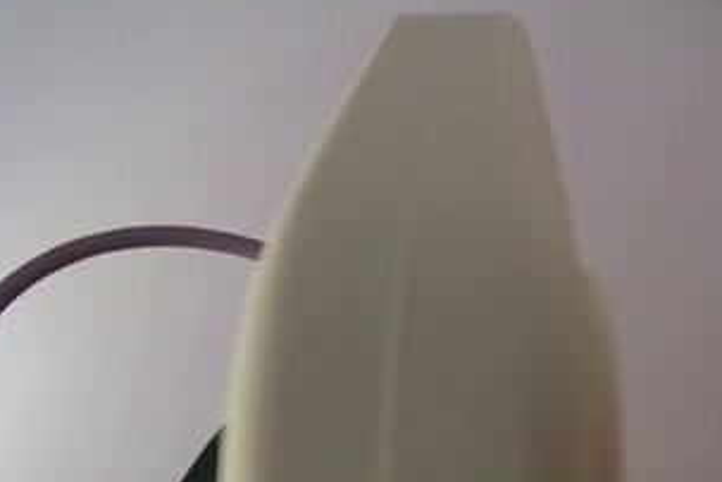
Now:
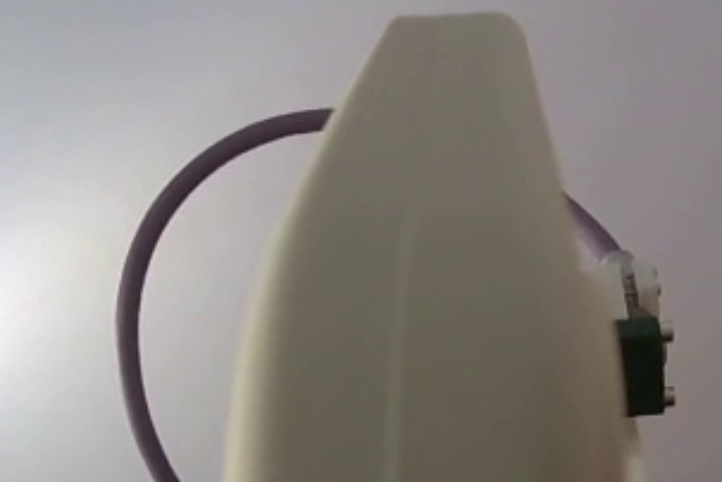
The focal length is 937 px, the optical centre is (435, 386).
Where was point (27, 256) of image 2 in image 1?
out of view
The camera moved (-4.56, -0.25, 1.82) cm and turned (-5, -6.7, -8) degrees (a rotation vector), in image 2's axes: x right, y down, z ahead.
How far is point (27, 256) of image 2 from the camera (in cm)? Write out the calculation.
Same point in image 1: out of view, so can't triangulate
Depth: about 72.6 cm
